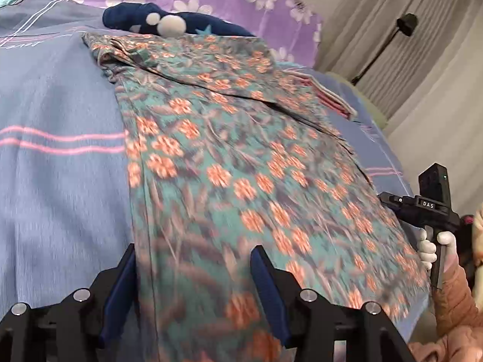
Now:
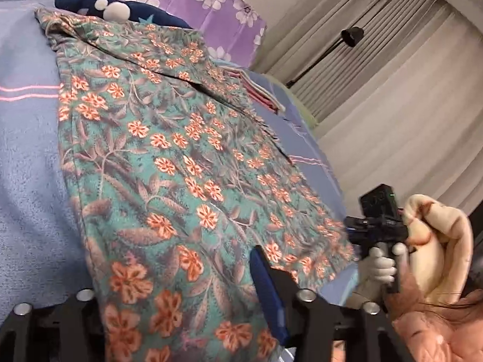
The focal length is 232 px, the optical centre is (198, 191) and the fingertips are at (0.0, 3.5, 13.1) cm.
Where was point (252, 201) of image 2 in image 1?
[338, 244]
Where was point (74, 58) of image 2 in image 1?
[136, 93]
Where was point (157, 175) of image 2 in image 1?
[245, 236]
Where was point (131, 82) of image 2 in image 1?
[205, 115]
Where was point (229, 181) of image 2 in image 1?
[316, 224]
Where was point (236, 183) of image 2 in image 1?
[322, 224]
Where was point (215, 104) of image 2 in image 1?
[294, 126]
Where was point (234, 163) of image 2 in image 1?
[319, 198]
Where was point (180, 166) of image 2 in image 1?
[267, 217]
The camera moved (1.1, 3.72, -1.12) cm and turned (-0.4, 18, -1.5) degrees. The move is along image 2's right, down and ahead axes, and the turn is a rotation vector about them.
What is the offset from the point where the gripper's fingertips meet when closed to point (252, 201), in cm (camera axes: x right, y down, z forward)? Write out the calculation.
In image 1: (338, 244)
Lens distortion: too large to triangulate
Depth by eye ~ 20.9 cm
Right of the camera = (x - centre x) * depth / focal length = (252 - 198) * 20.9 / 232 = 4.9 cm
Down from the camera = (y - centre y) * depth / focal length = (201 - 191) * 20.9 / 232 = 0.9 cm
Offset = (right, down, depth) - fingertips = (4.9, 0.9, 20.9) - (0.0, 3.5, 13.1) = (4.9, -2.6, 7.8) cm
Would the fingertips close on that exact spot? no
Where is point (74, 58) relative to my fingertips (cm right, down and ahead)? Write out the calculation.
In image 1: (136, 93)
Lens distortion: too large to triangulate
Depth by eye ~ 17.0 cm
Right of the camera ~ -11.7 cm
Down from the camera ~ -12.6 cm
Offset = (right, down, depth) - fingertips = (-11.7, -12.6, 17.0) - (0.0, 3.5, 13.1) = (-11.7, -16.1, 3.9) cm
Would the fingertips close on that exact spot? no
